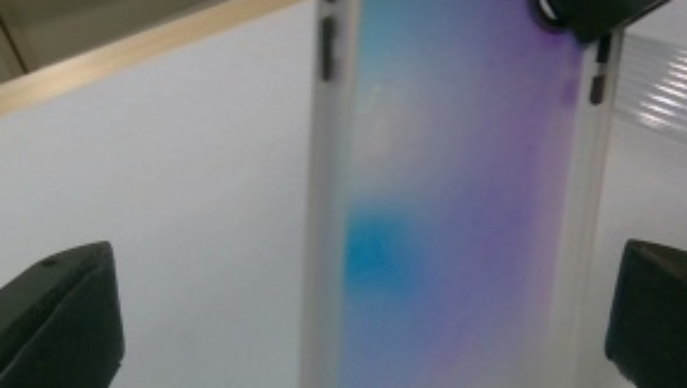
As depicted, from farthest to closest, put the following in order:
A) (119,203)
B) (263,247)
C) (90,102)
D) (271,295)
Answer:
(90,102)
(119,203)
(263,247)
(271,295)

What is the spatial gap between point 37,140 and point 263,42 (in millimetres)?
170

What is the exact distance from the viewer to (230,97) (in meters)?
0.33

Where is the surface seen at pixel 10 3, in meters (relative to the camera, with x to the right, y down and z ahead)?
(-0.806, -0.462, 1.241)

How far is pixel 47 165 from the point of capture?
284 mm

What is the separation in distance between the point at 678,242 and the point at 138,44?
41.4 cm

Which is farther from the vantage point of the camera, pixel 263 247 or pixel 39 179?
pixel 39 179

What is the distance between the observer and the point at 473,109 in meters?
0.12

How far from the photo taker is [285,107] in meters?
0.32

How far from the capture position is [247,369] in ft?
0.60

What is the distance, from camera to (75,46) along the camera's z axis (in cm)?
139.7

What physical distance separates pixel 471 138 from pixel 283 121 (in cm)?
20.1

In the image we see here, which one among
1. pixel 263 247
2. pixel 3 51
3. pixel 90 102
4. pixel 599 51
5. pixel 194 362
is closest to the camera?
pixel 599 51

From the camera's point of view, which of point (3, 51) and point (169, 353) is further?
point (3, 51)

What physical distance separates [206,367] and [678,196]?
0.22 meters

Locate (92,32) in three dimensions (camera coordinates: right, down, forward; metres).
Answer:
(-0.687, -0.442, 1.416)

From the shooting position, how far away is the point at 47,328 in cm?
6.6

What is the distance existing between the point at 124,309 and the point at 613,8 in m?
0.19

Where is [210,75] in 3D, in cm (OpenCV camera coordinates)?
(-9.0, -7.9, 35.2)

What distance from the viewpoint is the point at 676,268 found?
0.08 metres

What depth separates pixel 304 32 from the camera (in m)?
0.40

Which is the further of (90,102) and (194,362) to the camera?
(90,102)

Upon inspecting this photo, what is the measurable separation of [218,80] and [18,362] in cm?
30.7
